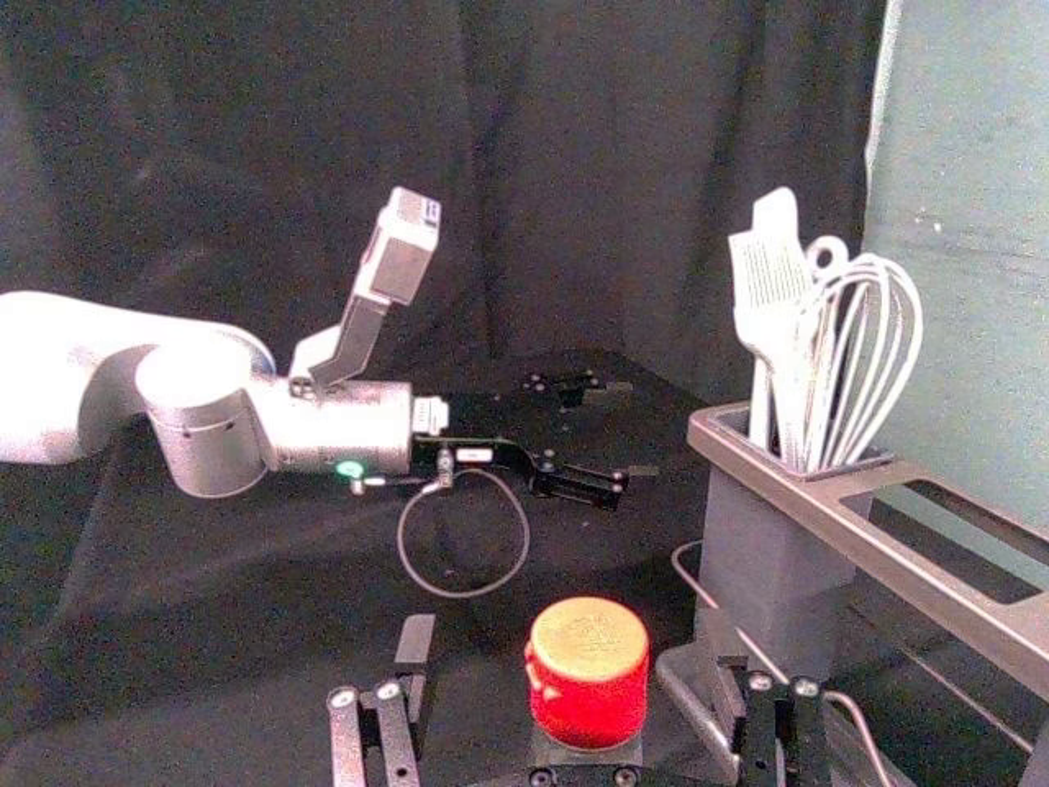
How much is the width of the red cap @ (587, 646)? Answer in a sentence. I'd say 2.8 centimetres.
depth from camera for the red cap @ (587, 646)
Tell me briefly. 15.2 centimetres, roughly.
